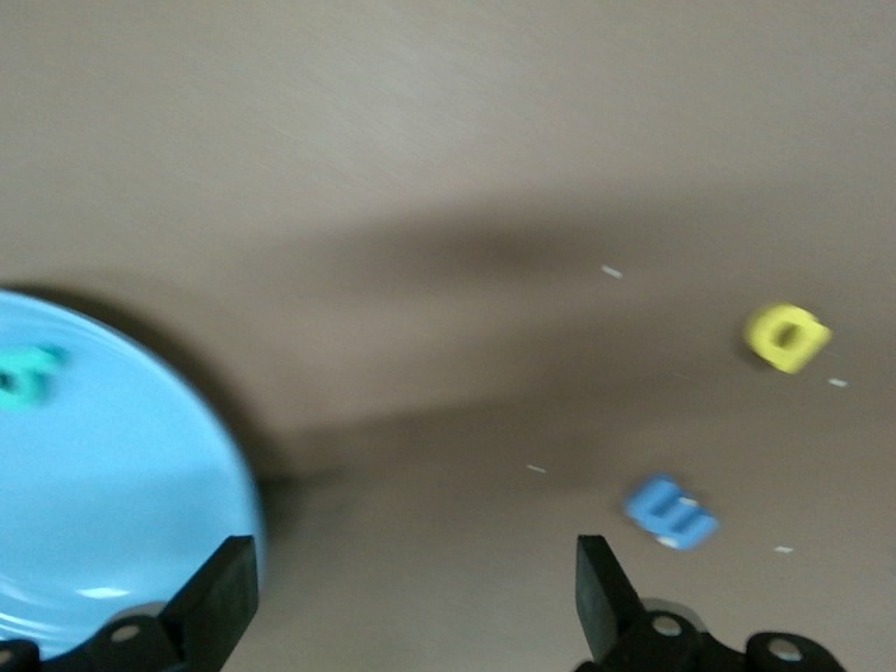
How far is the blue plate at [126, 489] from me, looking through this camera, in millimeters? A rough figure will do.
Its depth is about 236 mm.

Compared with the jaws, is the blue plate at [126, 489] on the left or the right?
Left for the blue plate at [126, 489].

